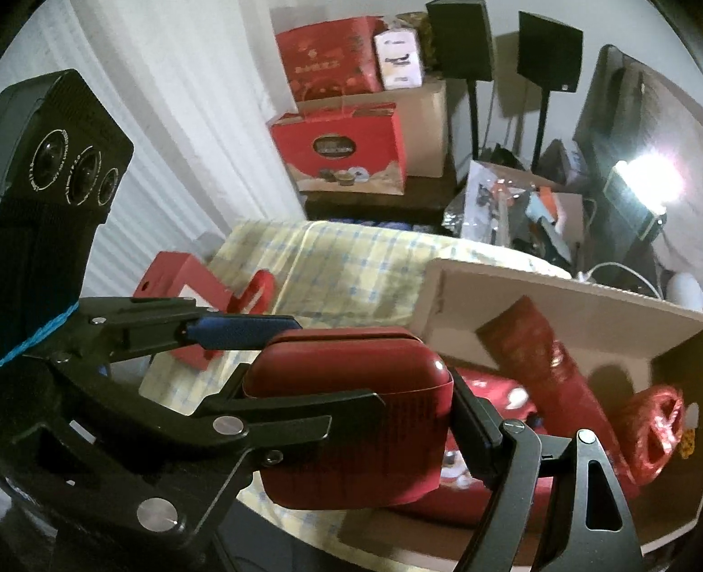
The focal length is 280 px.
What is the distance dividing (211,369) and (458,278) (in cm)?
34.2

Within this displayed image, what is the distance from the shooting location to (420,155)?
764 mm

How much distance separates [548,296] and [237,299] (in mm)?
396

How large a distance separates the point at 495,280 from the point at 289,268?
0.299 m

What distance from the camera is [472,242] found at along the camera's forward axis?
1.178ft

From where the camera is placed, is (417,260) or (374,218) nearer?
(417,260)

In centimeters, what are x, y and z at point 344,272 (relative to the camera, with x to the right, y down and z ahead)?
(-0.9, -1.9, 38.7)

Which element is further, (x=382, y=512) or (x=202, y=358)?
(x=202, y=358)

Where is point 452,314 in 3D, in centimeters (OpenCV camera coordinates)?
(10.6, 3.0, 27.9)

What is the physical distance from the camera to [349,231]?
0.430 metres

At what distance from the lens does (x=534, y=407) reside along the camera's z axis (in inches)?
8.21

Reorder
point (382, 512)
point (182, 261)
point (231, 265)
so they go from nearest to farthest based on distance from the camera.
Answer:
point (382, 512) → point (182, 261) → point (231, 265)

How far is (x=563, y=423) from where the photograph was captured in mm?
180

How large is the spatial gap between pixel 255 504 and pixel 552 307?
1.261 feet

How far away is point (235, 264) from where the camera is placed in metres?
0.467

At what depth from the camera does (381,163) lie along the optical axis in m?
0.740

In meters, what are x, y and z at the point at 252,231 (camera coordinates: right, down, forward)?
(-0.190, -0.105, 0.505)

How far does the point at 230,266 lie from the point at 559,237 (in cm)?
72.8

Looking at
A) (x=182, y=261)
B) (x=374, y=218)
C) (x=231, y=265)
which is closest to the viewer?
(x=182, y=261)

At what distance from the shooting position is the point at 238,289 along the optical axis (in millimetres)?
427

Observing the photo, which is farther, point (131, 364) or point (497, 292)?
point (131, 364)

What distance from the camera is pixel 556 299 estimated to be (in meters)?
0.207

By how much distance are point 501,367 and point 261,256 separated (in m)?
0.398
